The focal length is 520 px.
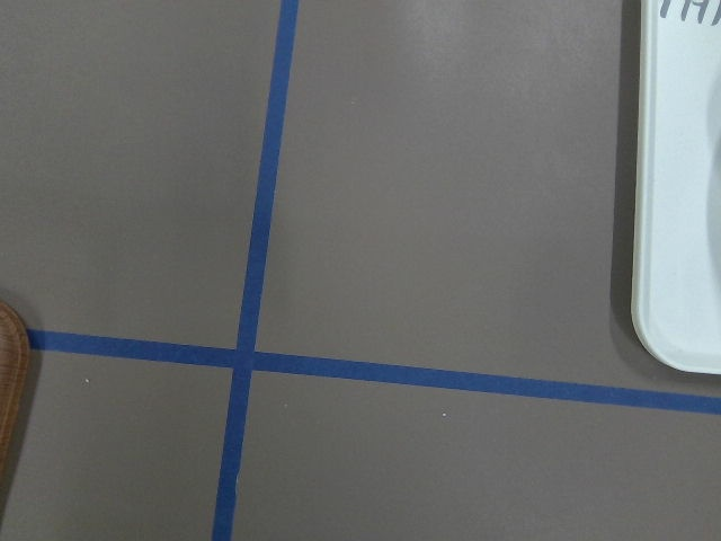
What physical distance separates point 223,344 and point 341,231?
8.9cm

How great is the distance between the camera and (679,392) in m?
0.308

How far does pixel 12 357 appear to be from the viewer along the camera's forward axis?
260 millimetres

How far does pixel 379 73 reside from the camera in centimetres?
31.0

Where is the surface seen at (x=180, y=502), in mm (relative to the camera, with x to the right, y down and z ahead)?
(-93, 118, 270)

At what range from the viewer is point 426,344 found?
0.294 m

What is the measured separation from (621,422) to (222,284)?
0.240m

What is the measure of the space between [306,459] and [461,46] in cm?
25.6

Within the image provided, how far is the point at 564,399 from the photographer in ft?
0.982

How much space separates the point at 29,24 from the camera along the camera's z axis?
0.290 meters

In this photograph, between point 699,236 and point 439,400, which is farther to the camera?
point 699,236

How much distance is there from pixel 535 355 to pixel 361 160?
0.150 metres

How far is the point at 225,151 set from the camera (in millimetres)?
294

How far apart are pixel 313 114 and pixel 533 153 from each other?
133 mm

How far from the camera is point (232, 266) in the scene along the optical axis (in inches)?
11.30

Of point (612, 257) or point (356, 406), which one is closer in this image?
point (356, 406)

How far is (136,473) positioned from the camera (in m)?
0.270

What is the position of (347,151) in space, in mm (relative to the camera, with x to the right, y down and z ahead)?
(-8, -70, 302)

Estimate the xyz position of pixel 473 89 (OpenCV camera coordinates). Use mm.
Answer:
(68, -111, 315)

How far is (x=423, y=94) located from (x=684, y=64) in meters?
0.173

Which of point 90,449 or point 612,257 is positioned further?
point 612,257
